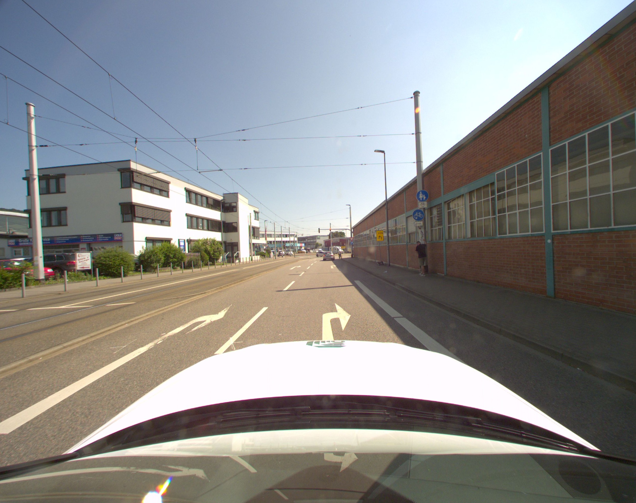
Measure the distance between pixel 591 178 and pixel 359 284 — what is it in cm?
760

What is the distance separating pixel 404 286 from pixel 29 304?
1313 cm

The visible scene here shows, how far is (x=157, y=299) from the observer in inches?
309

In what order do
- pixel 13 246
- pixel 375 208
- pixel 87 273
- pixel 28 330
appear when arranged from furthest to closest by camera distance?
pixel 13 246 > pixel 375 208 > pixel 87 273 > pixel 28 330

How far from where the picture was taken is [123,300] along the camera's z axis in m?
8.10

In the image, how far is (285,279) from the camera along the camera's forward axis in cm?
1343

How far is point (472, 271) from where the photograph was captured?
29.0 feet

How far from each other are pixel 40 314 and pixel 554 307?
41.2ft

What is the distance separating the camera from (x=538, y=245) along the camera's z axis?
19.8ft

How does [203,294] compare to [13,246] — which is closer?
[203,294]

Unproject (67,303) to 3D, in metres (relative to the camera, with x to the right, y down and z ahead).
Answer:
(-8.44, 1.73, 7.87)

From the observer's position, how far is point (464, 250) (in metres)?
9.26

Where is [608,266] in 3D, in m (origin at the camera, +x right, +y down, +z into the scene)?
(5.49, 0.32, 4.56)

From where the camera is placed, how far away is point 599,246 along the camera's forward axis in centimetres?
472

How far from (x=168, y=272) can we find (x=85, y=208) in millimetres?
12678

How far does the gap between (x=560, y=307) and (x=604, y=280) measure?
2.90ft

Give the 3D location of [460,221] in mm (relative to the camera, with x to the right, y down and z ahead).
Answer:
(5741, -1155, 9924)

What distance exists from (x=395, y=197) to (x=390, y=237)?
12.7 feet

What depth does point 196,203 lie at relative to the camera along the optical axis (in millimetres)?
34238

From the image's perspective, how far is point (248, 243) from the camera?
46.0 metres

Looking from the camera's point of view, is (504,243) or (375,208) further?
(375,208)

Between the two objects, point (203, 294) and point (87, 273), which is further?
point (87, 273)

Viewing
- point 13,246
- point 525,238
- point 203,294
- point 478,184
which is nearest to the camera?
point 525,238
